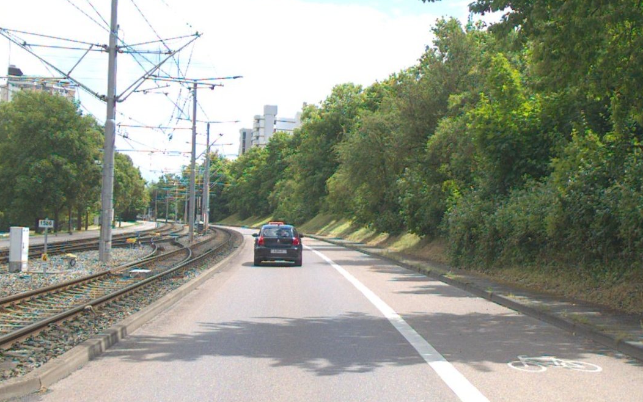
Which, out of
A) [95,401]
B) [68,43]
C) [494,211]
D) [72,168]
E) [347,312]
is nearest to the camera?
[95,401]

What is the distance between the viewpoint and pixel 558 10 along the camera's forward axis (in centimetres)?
1671

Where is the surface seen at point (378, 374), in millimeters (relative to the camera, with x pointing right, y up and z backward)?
(584, -1714, -10197)

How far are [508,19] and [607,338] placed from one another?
6.26m

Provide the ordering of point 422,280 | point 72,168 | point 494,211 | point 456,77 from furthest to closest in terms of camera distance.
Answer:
point 72,168, point 456,77, point 494,211, point 422,280

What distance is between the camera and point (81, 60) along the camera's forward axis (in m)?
34.3

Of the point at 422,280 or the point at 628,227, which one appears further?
the point at 422,280

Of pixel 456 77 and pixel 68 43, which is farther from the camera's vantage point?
pixel 456 77

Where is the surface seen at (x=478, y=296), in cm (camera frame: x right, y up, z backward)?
(336, -194, -2101)

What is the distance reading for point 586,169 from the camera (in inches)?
818

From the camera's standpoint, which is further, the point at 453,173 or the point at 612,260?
the point at 453,173

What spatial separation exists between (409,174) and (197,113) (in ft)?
83.5

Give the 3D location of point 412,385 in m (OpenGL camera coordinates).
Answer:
(0.89, -1.71, -9.52)

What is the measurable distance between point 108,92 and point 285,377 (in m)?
26.3

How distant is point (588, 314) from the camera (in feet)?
50.7

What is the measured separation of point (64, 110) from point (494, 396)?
7245 cm

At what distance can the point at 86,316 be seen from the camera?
1571cm

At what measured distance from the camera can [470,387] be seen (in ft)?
30.5

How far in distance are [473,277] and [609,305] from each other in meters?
8.63

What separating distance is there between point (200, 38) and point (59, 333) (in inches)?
894

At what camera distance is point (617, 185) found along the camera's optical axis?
19.0 m

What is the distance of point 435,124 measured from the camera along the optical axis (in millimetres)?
40700

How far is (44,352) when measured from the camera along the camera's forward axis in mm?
11360
